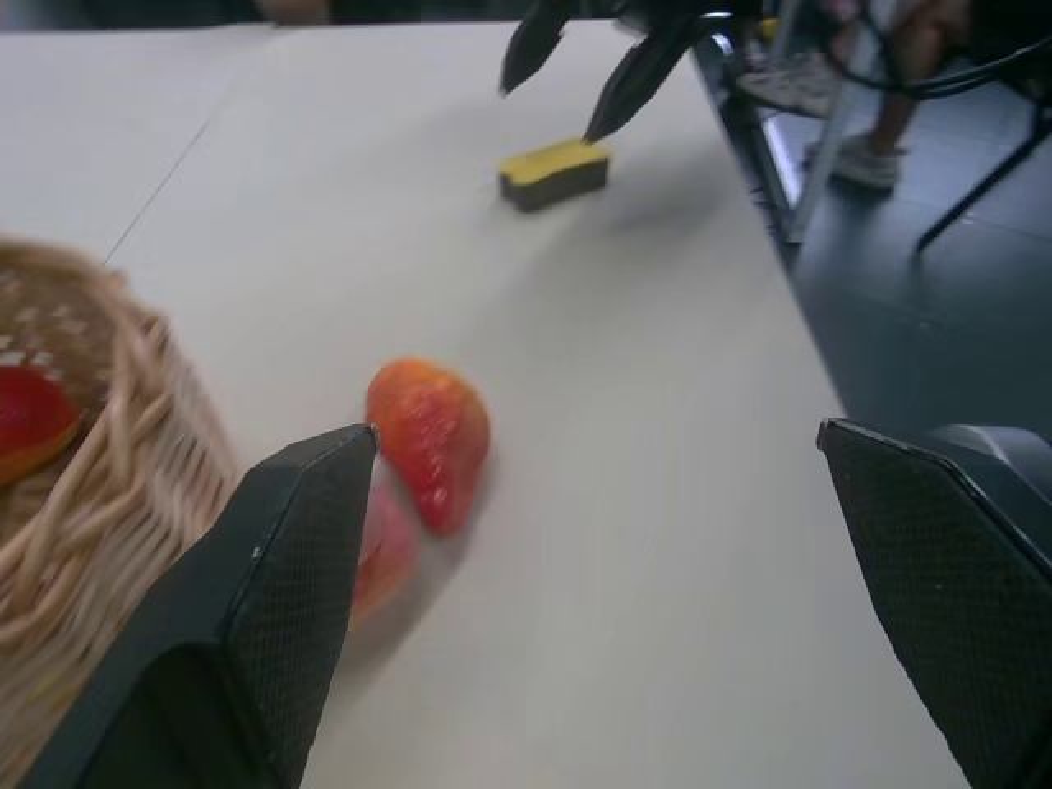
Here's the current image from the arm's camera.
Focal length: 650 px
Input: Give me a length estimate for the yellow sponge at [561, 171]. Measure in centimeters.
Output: 6.9 cm.
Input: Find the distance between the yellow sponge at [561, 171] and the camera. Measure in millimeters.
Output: 394 mm.
